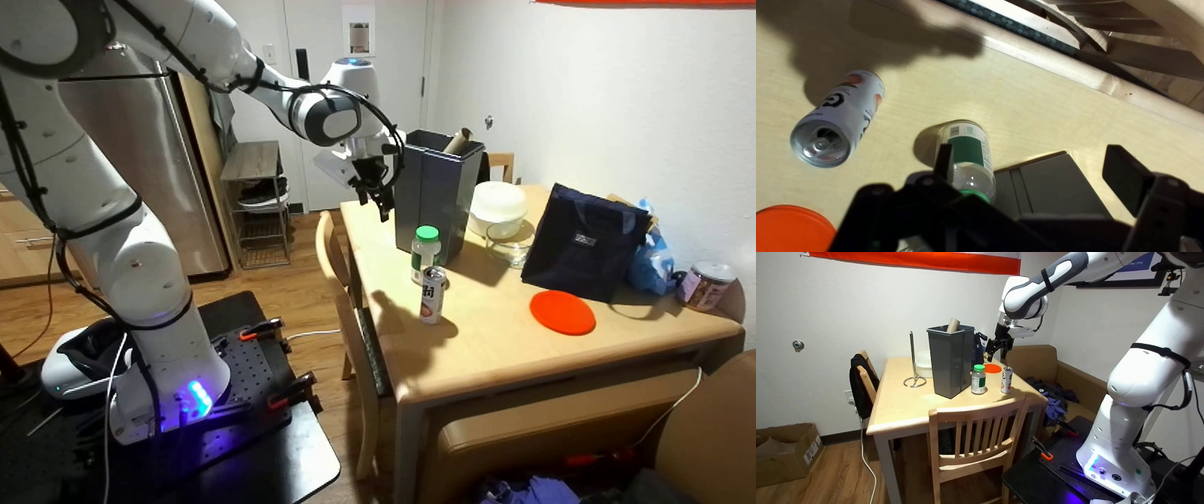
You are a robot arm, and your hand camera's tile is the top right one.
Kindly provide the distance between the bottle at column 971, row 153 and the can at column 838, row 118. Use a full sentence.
As the crow flies, the bottle at column 971, row 153 to the can at column 838, row 118 is 6.4 in.
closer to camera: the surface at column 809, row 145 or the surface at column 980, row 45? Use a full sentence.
In this photo, of the surface at column 809, row 145 and the surface at column 980, row 45, the one closer to the camera is the surface at column 809, row 145.
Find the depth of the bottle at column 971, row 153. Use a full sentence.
As far as I can tell, the bottle at column 971, row 153 is 14.2 in from the camera.
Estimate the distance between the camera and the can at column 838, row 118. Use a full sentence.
As far as I can tell, the can at column 838, row 118 is 10.5 in from the camera.
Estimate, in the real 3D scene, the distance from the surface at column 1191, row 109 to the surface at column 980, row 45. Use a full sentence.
The real-world distance between the surface at column 1191, row 109 and the surface at column 980, row 45 is approximately 14.6 in.
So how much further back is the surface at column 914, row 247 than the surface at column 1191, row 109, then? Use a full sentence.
Relative to the camera, the surface at column 914, row 247 is deeper than the surface at column 1191, row 109 by 3.6 in.
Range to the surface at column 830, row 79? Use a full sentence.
The camera's distance to the surface at column 830, row 79 comes out to 15.1 in.
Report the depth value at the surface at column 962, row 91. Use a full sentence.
From where the picture was taken, the surface at column 962, row 91 is about 16.1 in away.
